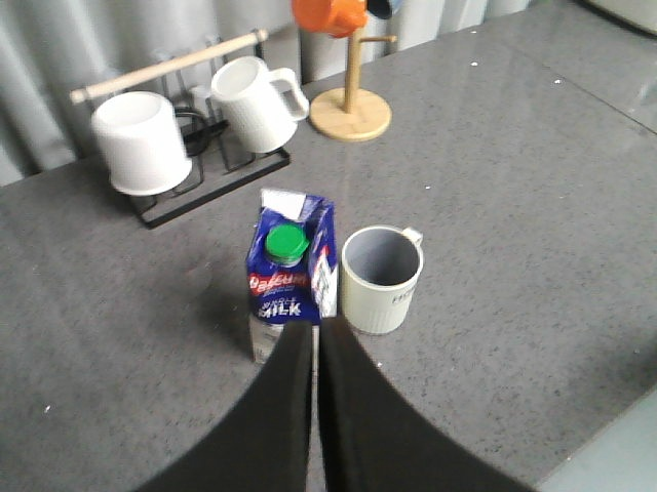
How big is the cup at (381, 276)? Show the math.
True size ≈ 11.9 cm
Endpoints: (380, 333), (383, 226)
Size in pixels = √((383 − 380)² + (333 − 226)²) = 107 px
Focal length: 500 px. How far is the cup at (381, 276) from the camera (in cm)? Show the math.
Distance from the camera = focal length × true size / size in pixels = 500 × 11.9 / 107 = 55.6 cm
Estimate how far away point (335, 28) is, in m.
0.623
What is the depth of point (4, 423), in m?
0.492
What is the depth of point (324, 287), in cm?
45.3
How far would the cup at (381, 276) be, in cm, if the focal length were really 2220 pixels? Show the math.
Distance from the camera = focal length × true size / size in pixels = 2220 × 11.9 / 107 = 246.9 cm
